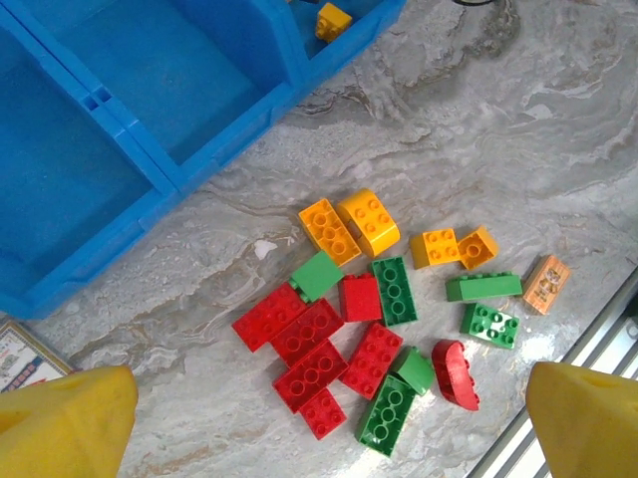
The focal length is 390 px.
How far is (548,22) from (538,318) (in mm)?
375

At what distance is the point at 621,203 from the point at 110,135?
532mm

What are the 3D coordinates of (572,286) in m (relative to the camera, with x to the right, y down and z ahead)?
(0.271, 0.051, 0.422)

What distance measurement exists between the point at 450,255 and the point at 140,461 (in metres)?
0.33

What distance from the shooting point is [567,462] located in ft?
0.26

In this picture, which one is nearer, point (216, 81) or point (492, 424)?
point (492, 424)

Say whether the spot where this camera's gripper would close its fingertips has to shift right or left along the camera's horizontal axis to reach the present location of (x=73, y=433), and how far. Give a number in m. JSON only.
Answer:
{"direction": "left", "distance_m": 0.048}

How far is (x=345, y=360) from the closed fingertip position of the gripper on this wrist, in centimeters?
29.2

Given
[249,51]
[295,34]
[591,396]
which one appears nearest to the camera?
[591,396]

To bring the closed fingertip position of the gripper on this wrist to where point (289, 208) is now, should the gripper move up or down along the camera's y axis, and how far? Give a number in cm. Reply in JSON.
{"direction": "up", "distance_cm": 6.6}

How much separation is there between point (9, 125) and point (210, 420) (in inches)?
13.32

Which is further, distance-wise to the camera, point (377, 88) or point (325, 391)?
point (377, 88)

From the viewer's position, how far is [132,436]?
1.102 ft

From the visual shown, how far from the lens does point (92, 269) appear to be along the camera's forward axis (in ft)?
1.06

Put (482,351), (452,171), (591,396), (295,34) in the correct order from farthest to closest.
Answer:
(452,171)
(482,351)
(295,34)
(591,396)

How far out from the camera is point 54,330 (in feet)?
1.13

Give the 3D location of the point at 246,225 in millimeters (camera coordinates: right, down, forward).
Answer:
(-76, -14, 388)

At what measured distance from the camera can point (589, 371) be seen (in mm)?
82

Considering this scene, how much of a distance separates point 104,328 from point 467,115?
438mm

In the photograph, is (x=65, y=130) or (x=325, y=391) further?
(x=65, y=130)

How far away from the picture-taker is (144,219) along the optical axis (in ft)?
1.07

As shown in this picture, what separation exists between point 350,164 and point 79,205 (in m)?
0.27

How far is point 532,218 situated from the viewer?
432 millimetres

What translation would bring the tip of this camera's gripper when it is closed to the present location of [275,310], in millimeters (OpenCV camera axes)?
(-45, 29, 262)

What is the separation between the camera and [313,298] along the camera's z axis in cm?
35.0

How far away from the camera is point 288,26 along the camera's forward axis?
323mm

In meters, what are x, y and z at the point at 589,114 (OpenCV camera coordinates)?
(0.324, -0.154, 0.472)
